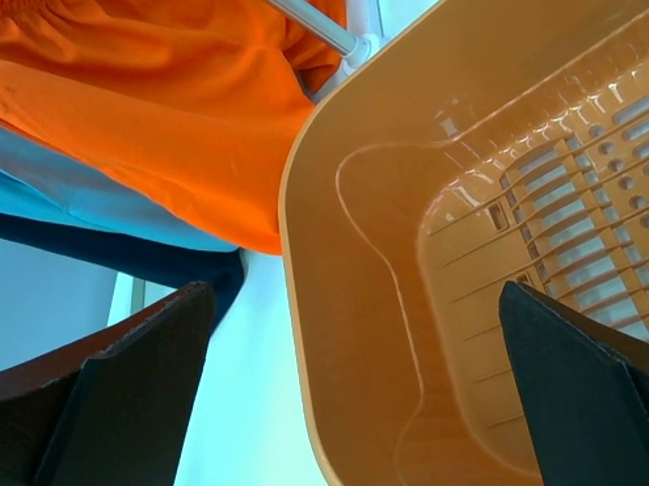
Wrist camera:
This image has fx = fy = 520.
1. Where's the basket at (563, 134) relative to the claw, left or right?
right
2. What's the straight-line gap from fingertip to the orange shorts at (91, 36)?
38.1 cm
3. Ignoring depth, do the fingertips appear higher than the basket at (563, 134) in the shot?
no
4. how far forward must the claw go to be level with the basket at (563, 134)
21.8 cm
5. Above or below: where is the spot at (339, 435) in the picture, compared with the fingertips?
below
